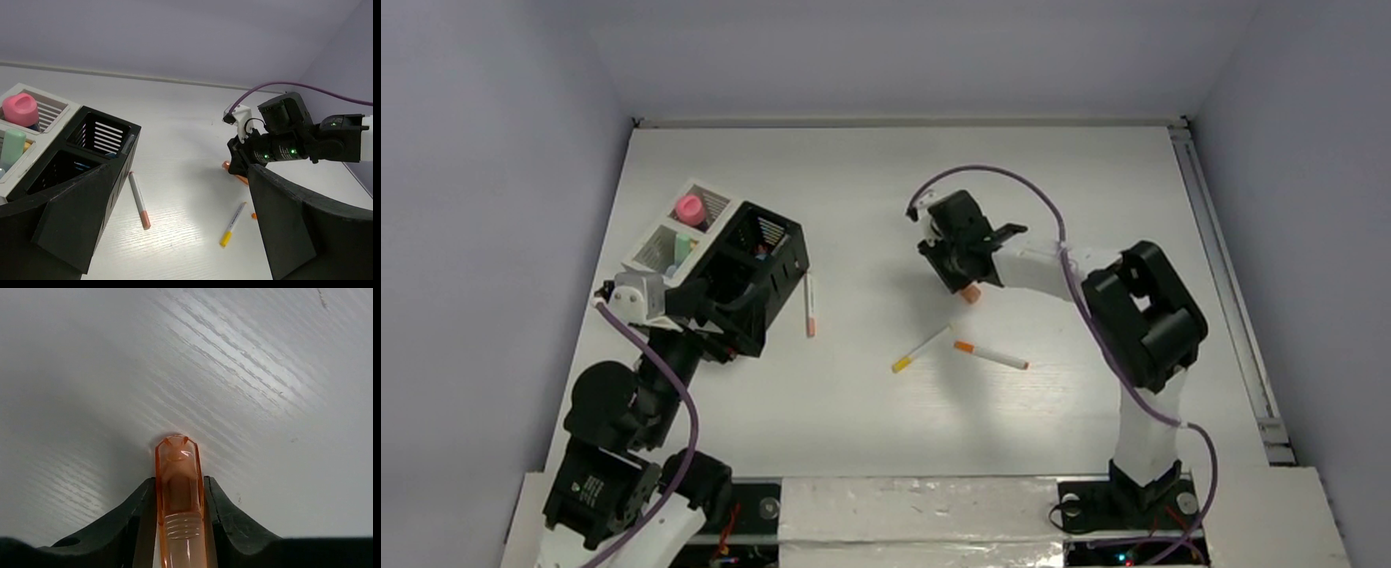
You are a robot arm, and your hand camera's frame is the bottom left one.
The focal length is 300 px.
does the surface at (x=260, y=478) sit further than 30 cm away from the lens no
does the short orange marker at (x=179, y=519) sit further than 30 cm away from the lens no
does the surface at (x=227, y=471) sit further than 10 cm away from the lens yes
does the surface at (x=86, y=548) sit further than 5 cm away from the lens yes
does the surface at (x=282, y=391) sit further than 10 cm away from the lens yes
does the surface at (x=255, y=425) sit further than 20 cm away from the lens no
